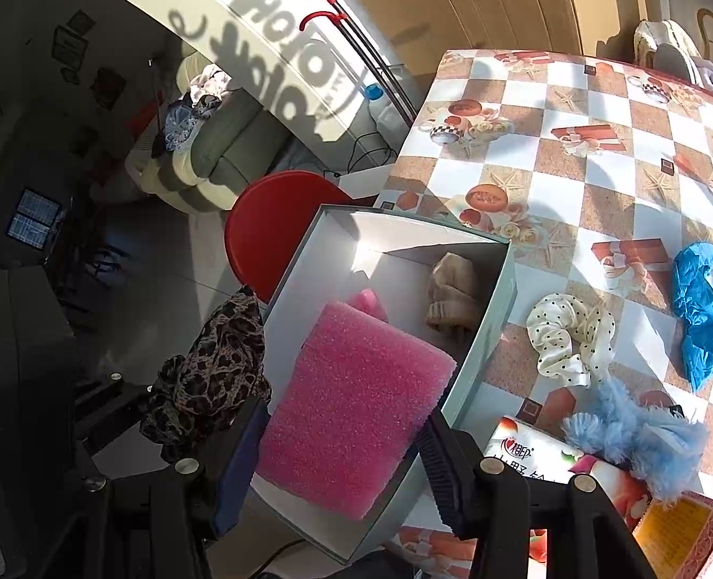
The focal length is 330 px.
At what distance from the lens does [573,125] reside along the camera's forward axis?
0.33 metres

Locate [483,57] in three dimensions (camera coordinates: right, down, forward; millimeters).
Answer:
(224, -410, 437)

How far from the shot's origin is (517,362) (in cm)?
28.4

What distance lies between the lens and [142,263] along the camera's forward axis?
220.9cm

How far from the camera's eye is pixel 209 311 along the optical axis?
147.7 centimetres

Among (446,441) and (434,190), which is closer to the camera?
(446,441)

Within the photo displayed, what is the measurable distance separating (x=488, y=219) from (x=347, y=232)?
6.60 inches

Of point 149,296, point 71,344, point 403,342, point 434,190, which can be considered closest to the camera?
point 71,344

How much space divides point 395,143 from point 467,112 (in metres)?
0.73

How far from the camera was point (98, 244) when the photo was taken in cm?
305.7

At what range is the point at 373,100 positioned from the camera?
1.11 meters

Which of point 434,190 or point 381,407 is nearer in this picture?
point 381,407

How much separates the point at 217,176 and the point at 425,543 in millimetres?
1375

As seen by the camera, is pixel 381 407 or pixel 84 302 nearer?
pixel 381 407

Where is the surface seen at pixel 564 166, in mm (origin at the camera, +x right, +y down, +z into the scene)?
(252, -155, 321)

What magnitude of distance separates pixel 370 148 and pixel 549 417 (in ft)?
3.74

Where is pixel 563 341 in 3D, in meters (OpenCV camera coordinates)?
(0.174, 0.040, 0.234)

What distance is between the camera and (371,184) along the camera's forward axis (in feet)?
3.16

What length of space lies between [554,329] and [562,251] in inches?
3.70

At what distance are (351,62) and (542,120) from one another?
0.94 m

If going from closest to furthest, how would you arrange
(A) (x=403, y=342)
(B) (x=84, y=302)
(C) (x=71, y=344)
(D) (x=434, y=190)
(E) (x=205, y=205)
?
1. (C) (x=71, y=344)
2. (A) (x=403, y=342)
3. (D) (x=434, y=190)
4. (E) (x=205, y=205)
5. (B) (x=84, y=302)

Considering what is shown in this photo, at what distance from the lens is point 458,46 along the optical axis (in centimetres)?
67.1

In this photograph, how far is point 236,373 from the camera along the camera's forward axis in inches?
5.56
